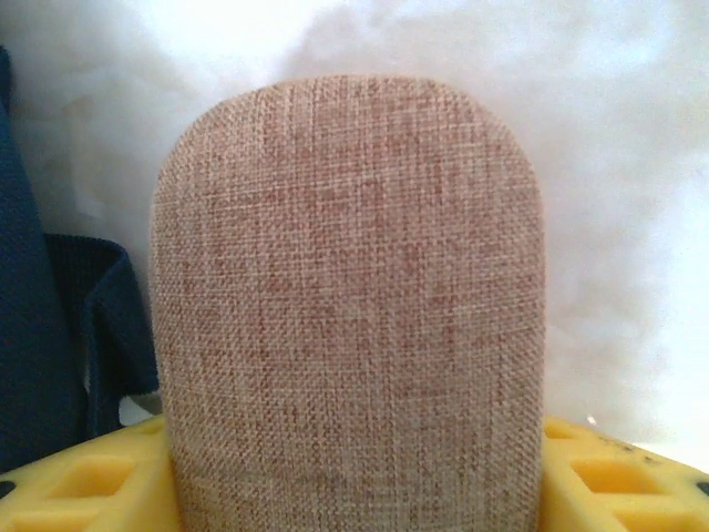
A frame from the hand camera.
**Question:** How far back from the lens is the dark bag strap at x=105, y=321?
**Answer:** The camera is 8.8 centimeters from the dark bag strap at x=105, y=321.

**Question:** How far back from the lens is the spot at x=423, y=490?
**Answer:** The camera is 6.1 centimeters from the spot at x=423, y=490.

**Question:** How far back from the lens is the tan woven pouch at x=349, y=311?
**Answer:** The camera is 6.1 centimeters from the tan woven pouch at x=349, y=311.

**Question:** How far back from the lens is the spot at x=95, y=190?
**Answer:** The camera is 9.8 centimeters from the spot at x=95, y=190.

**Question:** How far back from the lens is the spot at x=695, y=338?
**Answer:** The camera is 8.9 centimeters from the spot at x=695, y=338.

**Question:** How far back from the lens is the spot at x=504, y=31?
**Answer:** The camera is 8.0 centimeters from the spot at x=504, y=31.

